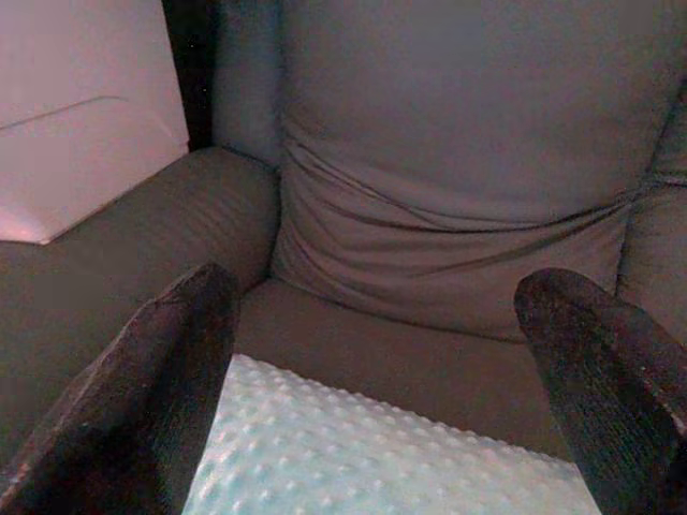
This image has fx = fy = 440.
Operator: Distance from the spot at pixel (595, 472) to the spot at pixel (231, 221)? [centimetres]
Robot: About 57 cm.
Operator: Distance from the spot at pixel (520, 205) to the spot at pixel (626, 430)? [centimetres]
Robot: About 49 cm.
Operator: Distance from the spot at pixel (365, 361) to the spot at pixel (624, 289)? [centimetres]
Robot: About 33 cm.
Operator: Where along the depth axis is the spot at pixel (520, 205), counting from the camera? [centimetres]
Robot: 52 cm.
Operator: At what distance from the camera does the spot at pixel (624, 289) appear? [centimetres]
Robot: About 54 cm.
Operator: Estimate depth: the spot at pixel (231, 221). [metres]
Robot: 0.60 m or so.
